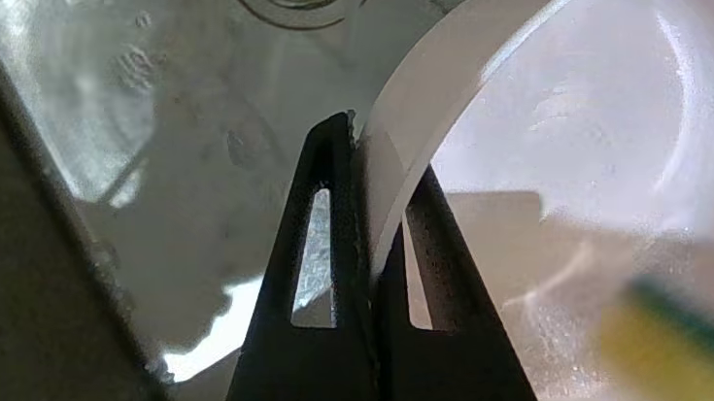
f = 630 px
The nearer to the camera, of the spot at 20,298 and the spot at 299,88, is the spot at 20,298.
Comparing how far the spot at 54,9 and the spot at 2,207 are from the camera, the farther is the spot at 54,9.
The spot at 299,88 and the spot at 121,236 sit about 16.0 cm from each other.
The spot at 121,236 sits 41.4 cm from the camera.
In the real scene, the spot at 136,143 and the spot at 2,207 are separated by 11.1 cm, point to point.
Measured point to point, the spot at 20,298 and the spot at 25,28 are 22.3 cm apart.
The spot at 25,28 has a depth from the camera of 42.1 cm.
